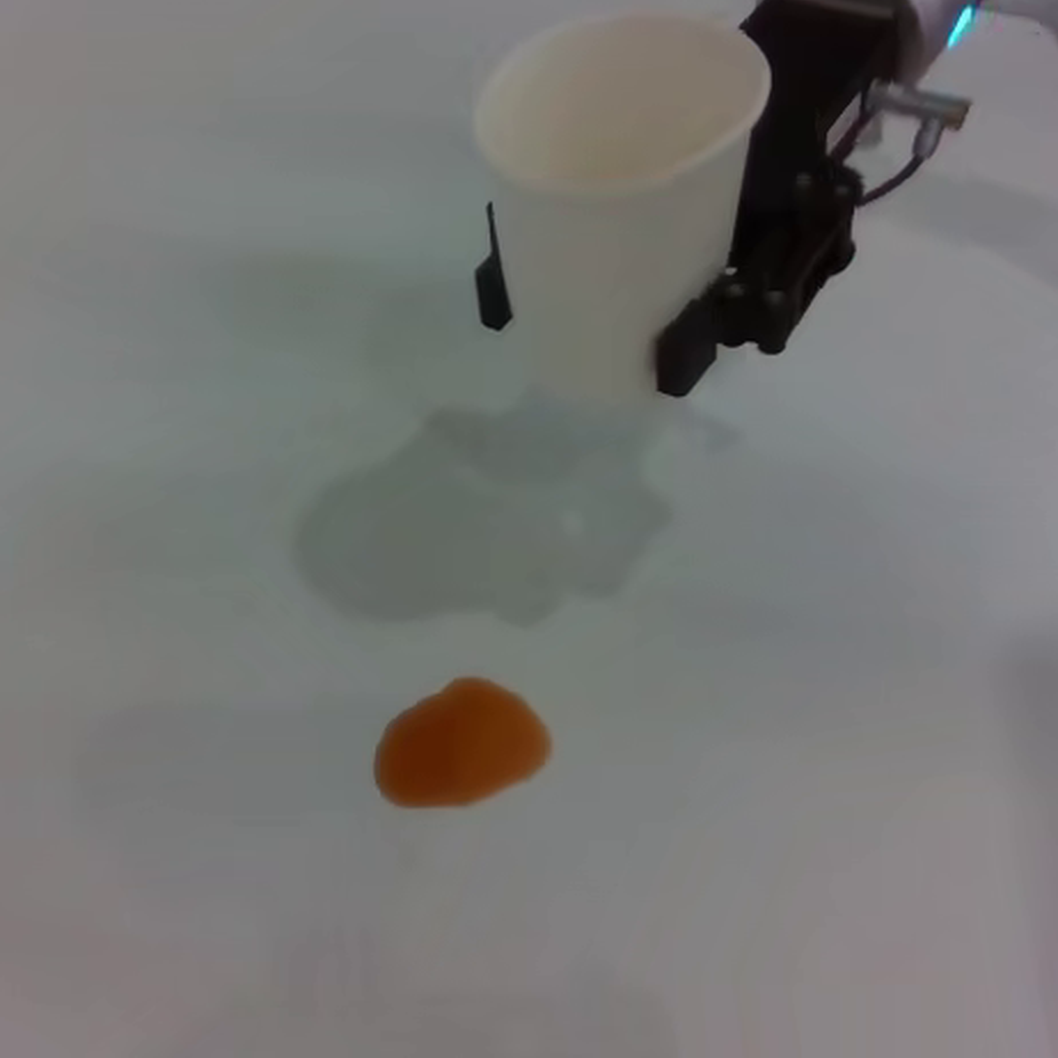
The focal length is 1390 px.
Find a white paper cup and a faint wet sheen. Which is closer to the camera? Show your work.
White paper cup: at (610, 214), depth ≈ 33.6 cm
Faint wet sheen: at (482, 532), depth ≈ 47.3 cm
Compare the depths: 33.6 < 47.3
Closer: white paper cup
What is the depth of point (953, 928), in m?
0.37
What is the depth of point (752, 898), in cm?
37.0
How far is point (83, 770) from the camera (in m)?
0.39
